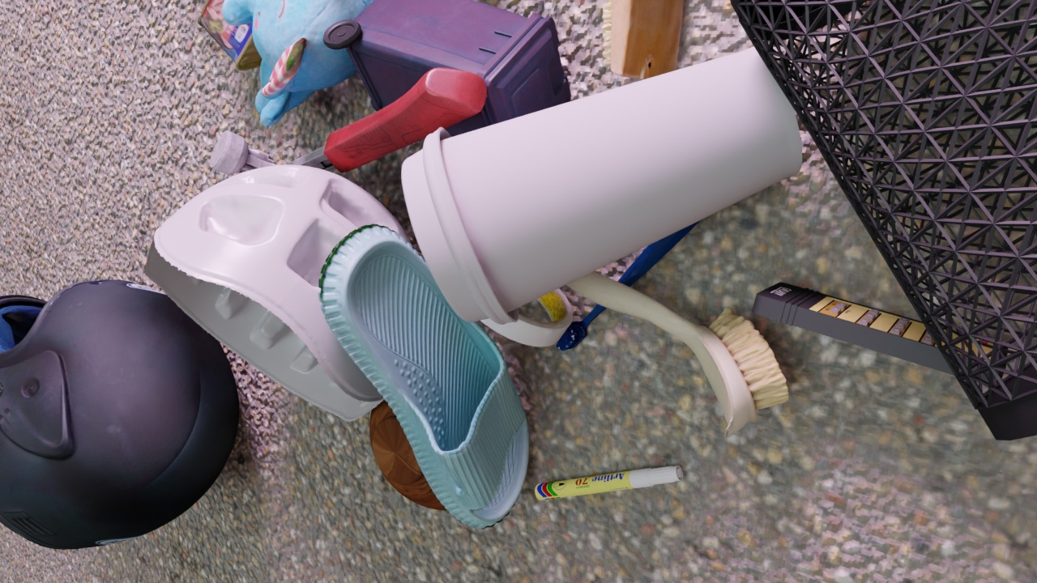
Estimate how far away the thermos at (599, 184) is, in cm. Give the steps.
Edges: (423, 252), (771, 73)
Physical size across the view: about 24.5 cm
Apparent size = sqrt((771 - 423)^2 + (252 - 73)^2) = 391 px
Focal length: about 740 px
Distance = focal length * physical size / apparent size = 740 * 24.5 / 391 = 46.4 cm
